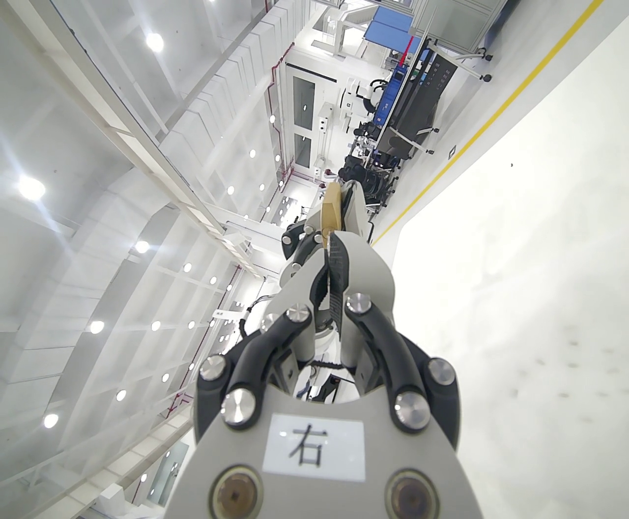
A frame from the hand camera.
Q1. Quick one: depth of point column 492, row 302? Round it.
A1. It's about 0.30 m away.

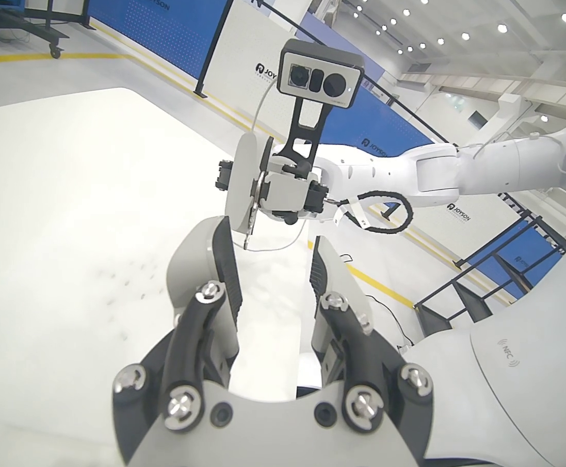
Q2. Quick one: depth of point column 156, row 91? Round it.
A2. It's about 2.40 m away.

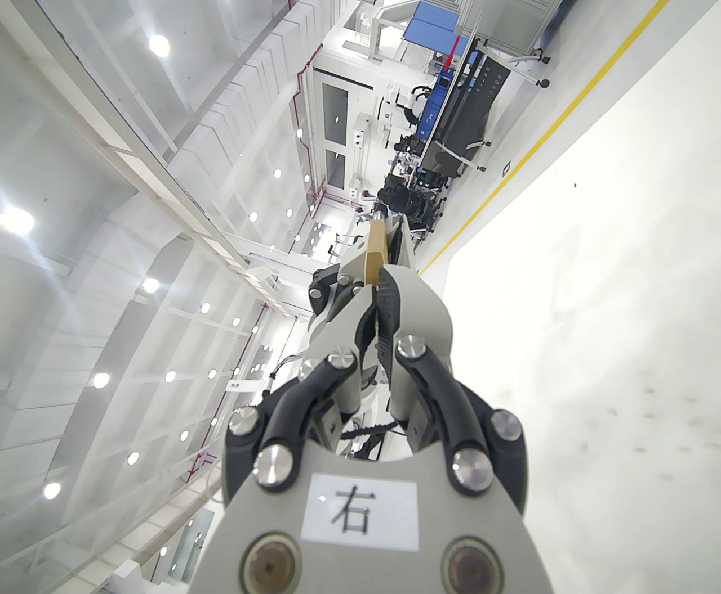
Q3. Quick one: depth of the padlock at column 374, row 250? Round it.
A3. It's about 0.18 m away.

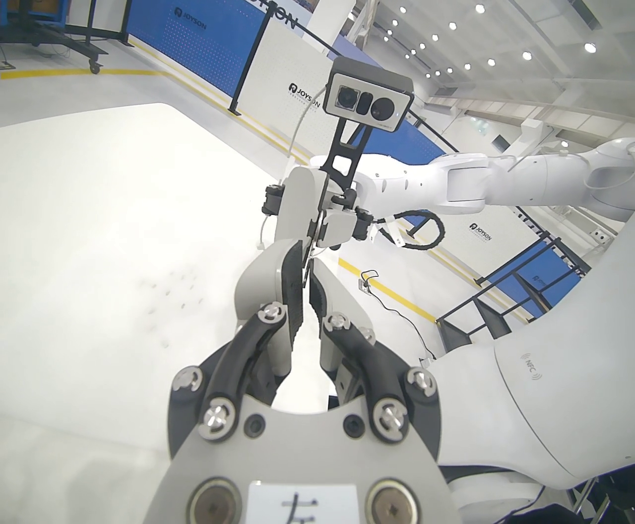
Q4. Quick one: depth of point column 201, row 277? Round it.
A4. It's about 0.34 m away.

